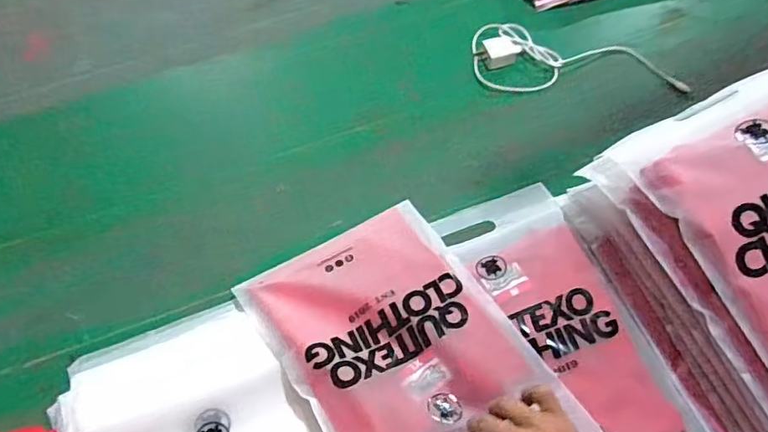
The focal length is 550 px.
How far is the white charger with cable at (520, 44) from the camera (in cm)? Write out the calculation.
Edge pixels: (476, 80), (681, 80)
Physical span ≈ 29.9 cm
Apparent span = 681 − 476 = 205 px
Distance from the camera = focal length × physical span / apparent span = 550 × 29.9 / 205 = 80.2 cm
